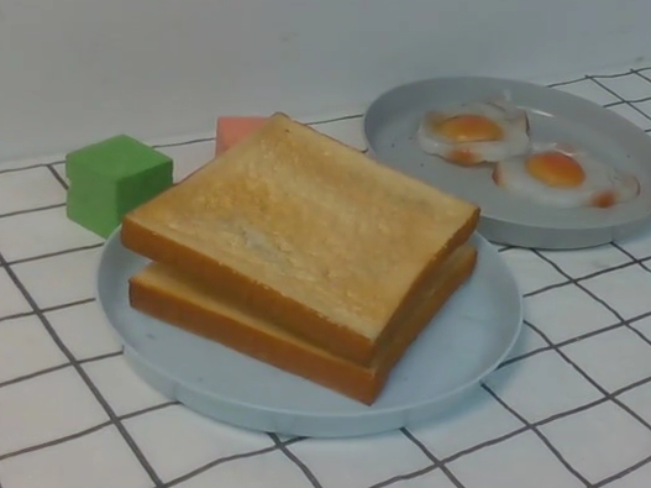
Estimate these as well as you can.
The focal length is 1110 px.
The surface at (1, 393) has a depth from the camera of 18 in.
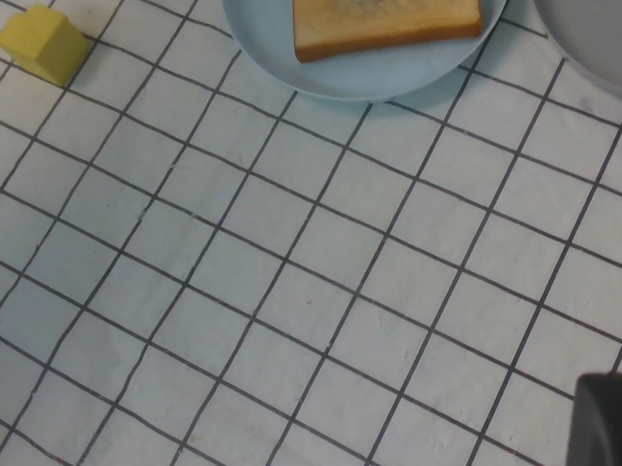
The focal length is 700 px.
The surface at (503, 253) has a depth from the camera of 16 in.
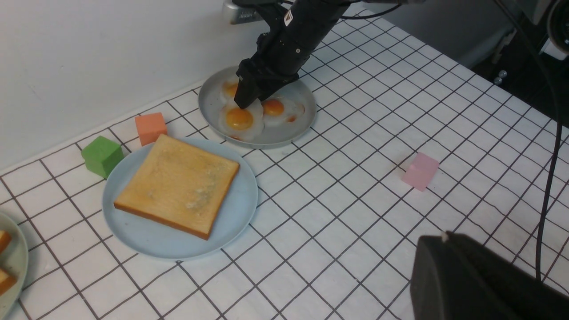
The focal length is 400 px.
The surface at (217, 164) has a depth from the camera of 20 in.
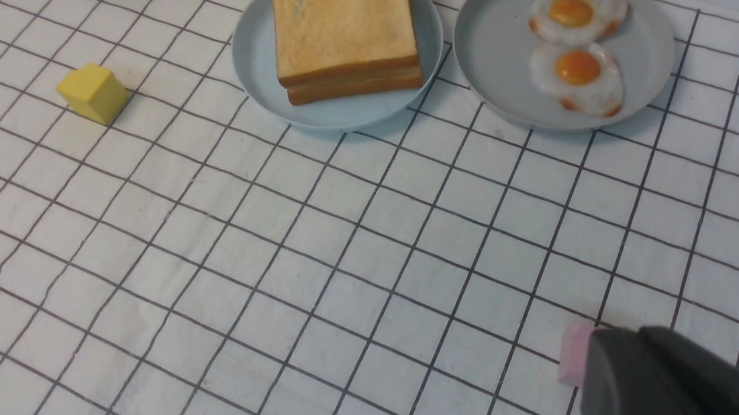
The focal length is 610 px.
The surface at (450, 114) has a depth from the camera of 21 in.
